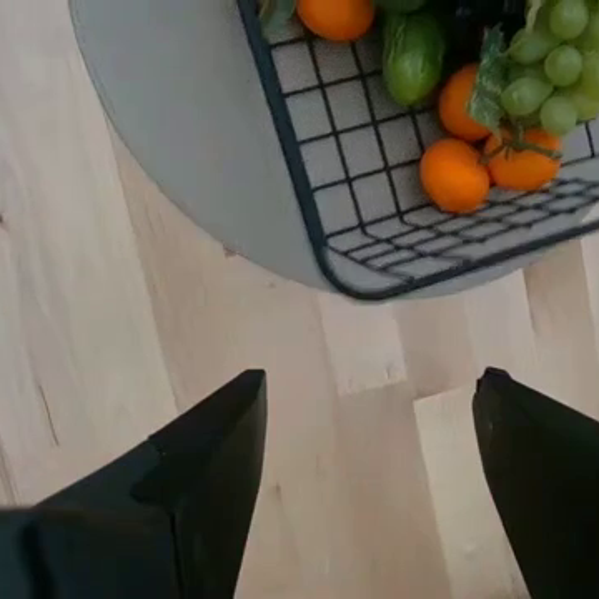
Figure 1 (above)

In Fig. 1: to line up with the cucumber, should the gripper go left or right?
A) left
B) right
B)
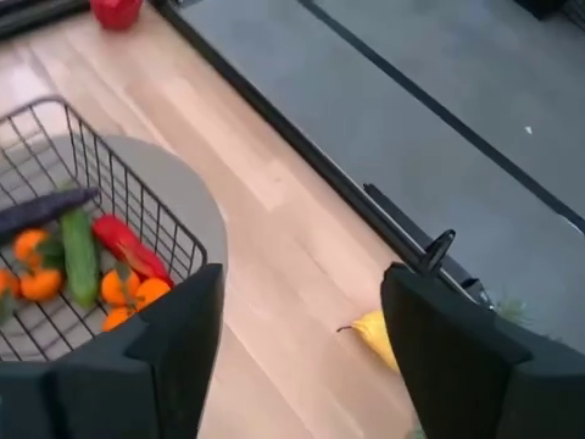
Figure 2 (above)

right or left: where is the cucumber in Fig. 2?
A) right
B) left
B)
